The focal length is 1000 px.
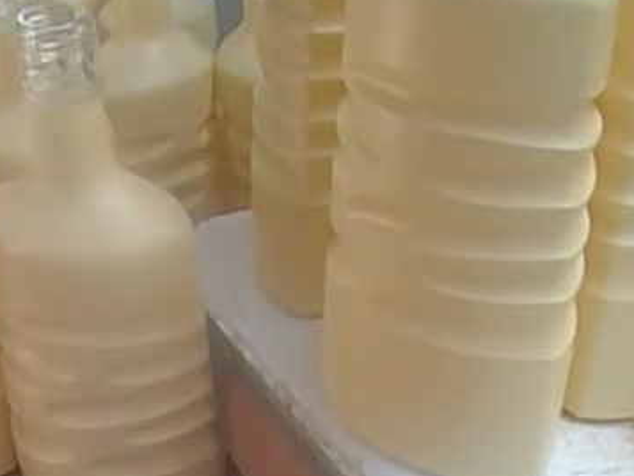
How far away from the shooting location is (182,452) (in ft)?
1.490

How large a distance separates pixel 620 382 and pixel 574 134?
12.2 cm

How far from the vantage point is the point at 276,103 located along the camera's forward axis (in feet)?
1.367

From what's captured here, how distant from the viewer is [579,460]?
1.205 ft

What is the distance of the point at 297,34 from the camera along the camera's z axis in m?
0.394

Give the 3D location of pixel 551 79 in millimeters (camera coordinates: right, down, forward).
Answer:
(66, -45, 286)

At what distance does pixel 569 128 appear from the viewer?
29.3 centimetres

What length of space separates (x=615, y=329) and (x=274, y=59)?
170 mm

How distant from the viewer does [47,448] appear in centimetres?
45.2

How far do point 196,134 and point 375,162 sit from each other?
0.271 metres

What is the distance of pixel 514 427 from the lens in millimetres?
340

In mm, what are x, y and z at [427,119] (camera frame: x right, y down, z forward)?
(34, -37, 311)

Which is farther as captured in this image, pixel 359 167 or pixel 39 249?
pixel 39 249

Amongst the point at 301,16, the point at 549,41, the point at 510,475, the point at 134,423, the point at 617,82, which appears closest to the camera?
the point at 549,41

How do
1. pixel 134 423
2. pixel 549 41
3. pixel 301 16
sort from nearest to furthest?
pixel 549 41
pixel 301 16
pixel 134 423

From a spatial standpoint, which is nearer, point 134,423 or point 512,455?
point 512,455

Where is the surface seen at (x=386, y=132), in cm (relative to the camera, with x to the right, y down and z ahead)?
(2.2, -3.4, 32.2)

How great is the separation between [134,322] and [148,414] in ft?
0.154

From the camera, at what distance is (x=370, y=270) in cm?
34.2

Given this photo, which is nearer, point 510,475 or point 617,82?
point 617,82

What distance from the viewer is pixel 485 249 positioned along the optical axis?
0.312 metres

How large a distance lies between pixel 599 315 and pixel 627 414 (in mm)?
50

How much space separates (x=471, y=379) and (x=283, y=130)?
138mm
